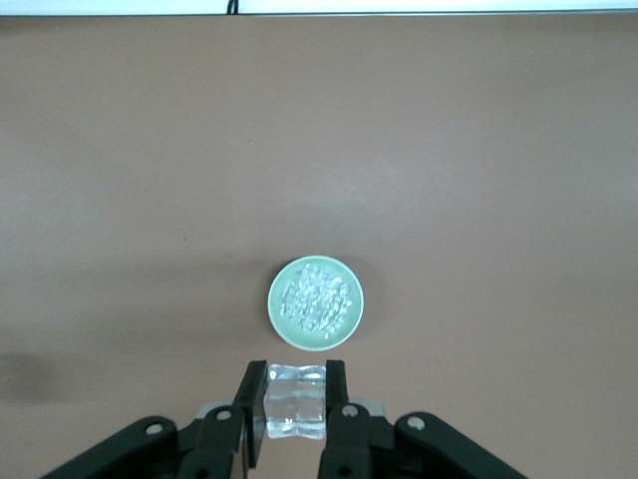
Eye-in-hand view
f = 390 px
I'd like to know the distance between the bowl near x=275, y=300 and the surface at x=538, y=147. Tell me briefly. Close to 470 mm.
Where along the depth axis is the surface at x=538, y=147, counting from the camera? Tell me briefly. Approximately 599 mm.
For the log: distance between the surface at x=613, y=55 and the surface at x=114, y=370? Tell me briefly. Approximately 913 mm.
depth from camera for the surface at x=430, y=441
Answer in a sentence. That's 100 mm.
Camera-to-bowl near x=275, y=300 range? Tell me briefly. 559 mm, roughly.
